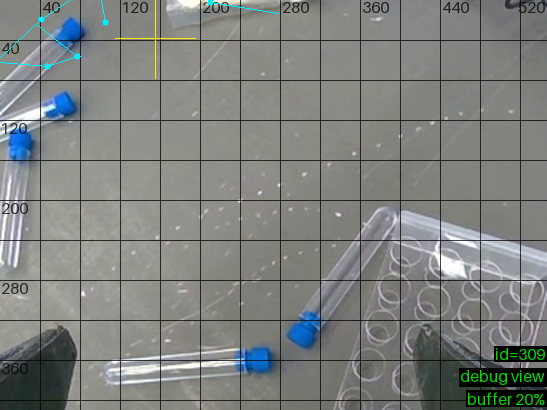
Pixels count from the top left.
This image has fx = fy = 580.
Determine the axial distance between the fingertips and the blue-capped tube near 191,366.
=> 0.078 m
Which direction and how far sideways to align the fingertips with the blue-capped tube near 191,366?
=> Left 0.031 m
